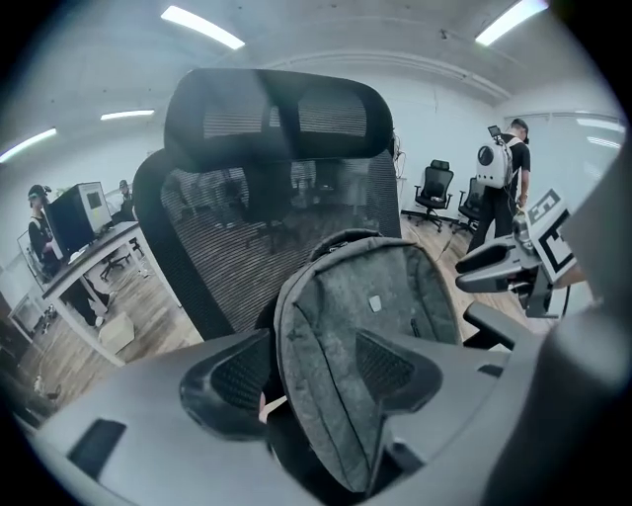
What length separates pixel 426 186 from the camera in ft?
7.303

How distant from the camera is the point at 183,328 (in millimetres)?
847

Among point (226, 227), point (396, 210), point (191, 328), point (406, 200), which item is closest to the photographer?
point (226, 227)

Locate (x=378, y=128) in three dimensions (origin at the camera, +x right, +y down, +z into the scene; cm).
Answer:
(12.1, -23.9, 22.0)

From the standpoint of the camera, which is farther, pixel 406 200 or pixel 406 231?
pixel 406 200

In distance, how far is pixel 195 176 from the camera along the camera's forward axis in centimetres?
15.1

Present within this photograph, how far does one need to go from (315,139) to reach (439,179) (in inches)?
121.36

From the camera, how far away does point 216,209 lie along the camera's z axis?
0.172 m

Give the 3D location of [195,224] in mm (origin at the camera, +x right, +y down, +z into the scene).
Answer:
(-151, -38, 156)

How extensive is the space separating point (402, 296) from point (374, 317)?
0.068 metres

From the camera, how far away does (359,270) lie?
22.3 cm

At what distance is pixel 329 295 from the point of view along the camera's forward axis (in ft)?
0.660

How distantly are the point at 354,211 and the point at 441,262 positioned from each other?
1.879m

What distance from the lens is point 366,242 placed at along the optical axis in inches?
8.89

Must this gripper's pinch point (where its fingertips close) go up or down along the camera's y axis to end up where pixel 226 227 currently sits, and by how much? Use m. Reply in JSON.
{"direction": "up", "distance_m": 0.090}

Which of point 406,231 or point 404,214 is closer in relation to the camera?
point 406,231

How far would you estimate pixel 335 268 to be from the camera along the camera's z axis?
209 millimetres

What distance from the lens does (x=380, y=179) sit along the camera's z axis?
0.980 ft

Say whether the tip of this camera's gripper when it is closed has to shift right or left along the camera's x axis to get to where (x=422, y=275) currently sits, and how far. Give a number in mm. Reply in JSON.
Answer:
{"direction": "right", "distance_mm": 190}

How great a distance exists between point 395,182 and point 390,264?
224 millimetres

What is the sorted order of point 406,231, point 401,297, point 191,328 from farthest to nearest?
point 406,231, point 191,328, point 401,297

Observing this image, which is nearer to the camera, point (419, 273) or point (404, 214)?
point (419, 273)

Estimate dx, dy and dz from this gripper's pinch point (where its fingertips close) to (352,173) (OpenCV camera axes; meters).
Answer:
(0.066, -0.215, 0.160)

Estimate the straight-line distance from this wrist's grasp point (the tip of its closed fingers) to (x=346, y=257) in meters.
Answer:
0.120

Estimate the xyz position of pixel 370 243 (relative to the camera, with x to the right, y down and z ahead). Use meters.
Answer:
(0.088, -0.018, 0.227)

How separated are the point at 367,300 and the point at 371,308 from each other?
0.050 ft

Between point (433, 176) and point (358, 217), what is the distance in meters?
3.036
